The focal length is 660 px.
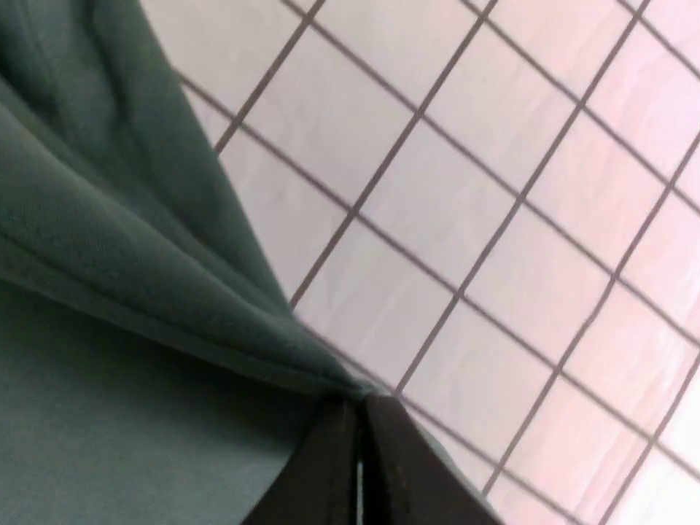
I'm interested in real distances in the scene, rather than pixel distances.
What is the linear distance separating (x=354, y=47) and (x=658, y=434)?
191 millimetres

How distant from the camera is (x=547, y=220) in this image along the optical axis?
252 millimetres

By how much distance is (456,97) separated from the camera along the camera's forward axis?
0.242 meters

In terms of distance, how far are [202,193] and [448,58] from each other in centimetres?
10.2

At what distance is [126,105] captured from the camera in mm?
205

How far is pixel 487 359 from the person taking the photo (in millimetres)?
246

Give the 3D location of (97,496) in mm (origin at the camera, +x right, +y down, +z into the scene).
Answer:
(-75, 69, 194)

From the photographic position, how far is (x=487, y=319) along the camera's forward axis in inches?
9.65

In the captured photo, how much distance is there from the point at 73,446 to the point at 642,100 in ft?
0.780

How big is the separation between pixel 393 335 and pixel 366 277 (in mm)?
23

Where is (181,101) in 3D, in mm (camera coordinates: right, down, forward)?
(-53, -51, 209)

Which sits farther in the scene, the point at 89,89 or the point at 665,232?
the point at 665,232

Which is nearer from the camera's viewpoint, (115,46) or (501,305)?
(115,46)

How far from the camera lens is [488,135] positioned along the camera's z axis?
0.245 m

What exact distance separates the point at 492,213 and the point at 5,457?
178 millimetres

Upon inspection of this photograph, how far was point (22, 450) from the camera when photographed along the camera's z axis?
0.187 meters

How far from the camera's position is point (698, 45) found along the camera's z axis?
27.0 cm

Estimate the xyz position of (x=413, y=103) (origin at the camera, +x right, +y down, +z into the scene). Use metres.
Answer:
(0.023, -0.057, 0.237)

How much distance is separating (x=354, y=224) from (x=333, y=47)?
0.200 ft

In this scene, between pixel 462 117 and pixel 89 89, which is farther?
pixel 462 117

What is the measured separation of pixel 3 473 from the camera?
18.6 cm
